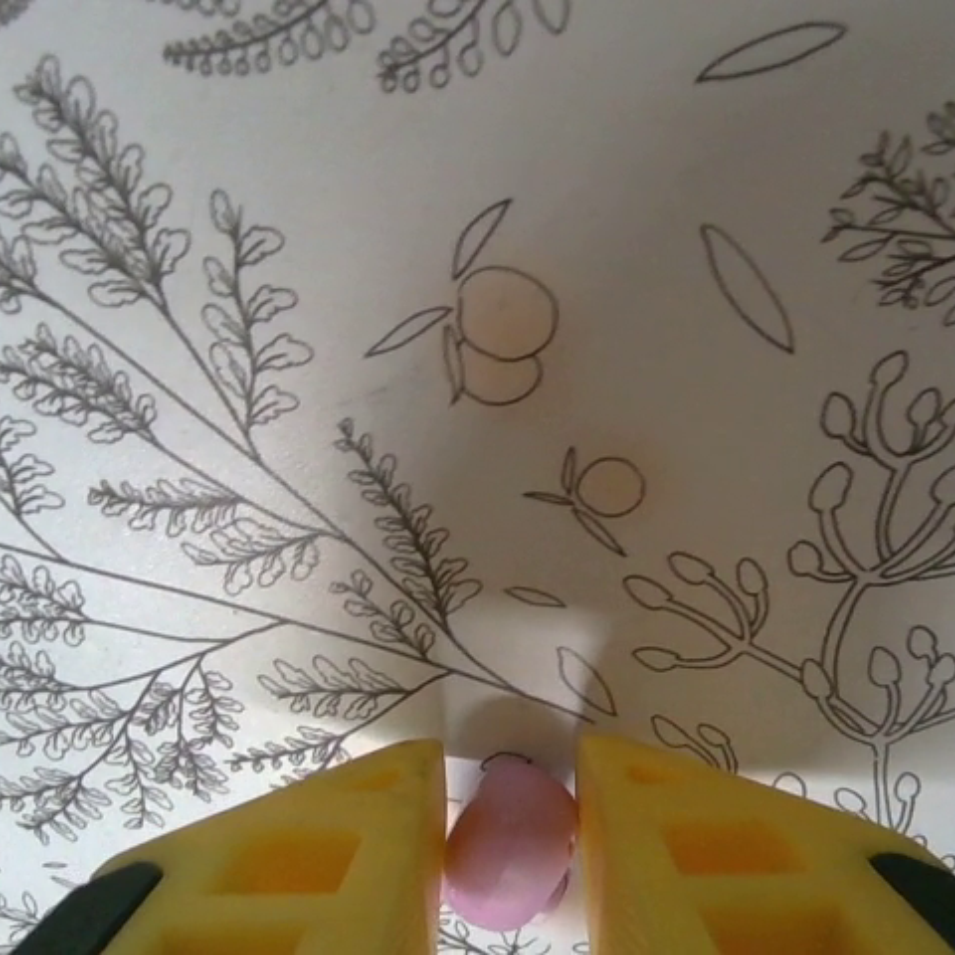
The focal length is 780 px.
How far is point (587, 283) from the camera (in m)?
0.070
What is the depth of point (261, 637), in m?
0.093
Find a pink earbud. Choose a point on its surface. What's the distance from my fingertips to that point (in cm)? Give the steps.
Where the fingertips would meet: at (511, 772), depth: about 9.3 cm
Pink earbud: at (510, 838), depth: about 8.8 cm
Ahead = object depth - fingertip depth = 8.8 - 9.3 = -0.5 cm
Right of the fingertips: about 0.0 cm
Down from the fingertips: about 0.6 cm
Total distance = sqrt(ahead^2 + right^2 + down^2) = sqrt((-0.5)^2 + 0.0^2 + 0.6^2) = 0.8 cm
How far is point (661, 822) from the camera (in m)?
0.070
